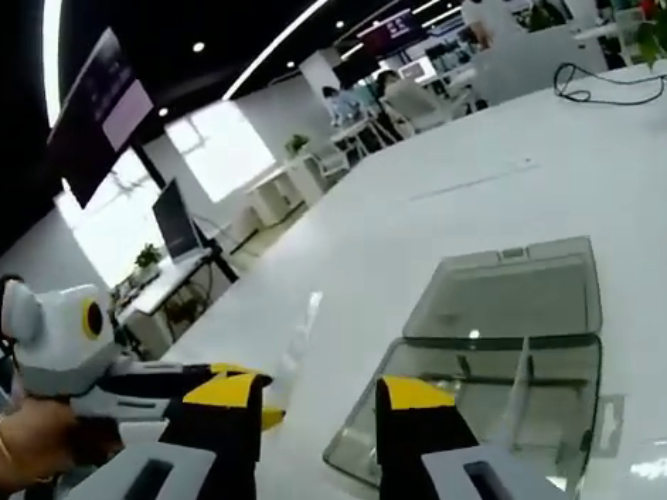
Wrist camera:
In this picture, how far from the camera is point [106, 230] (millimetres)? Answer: Close to 3541 millimetres.
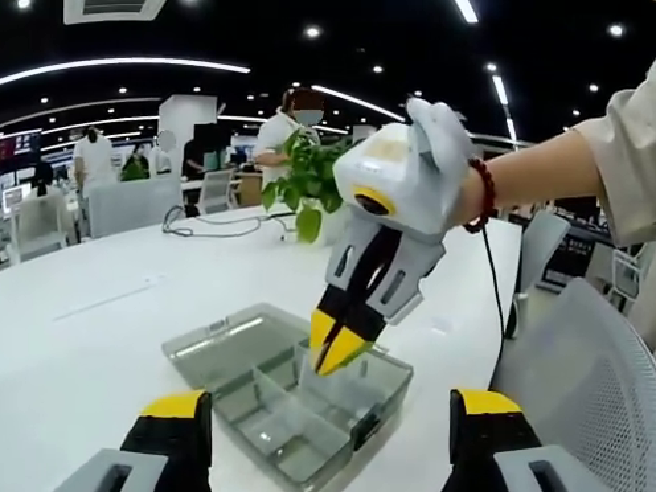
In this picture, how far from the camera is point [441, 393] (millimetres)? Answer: Close to 260 millimetres.
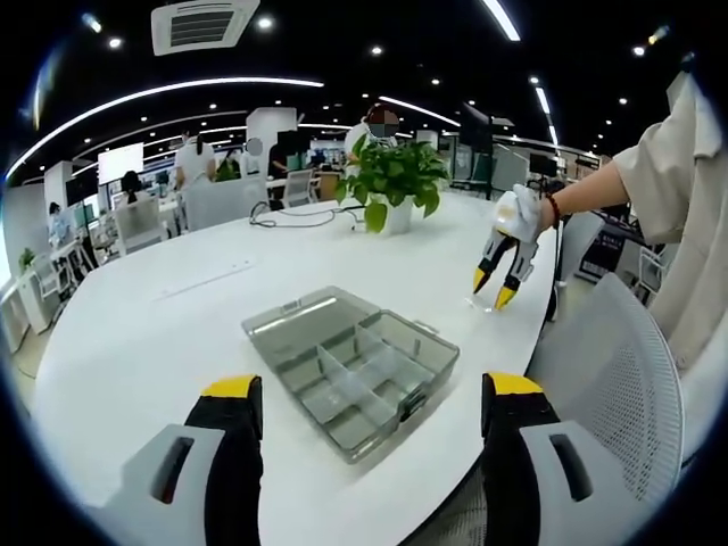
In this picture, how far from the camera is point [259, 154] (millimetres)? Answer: Close to 4225 millimetres.
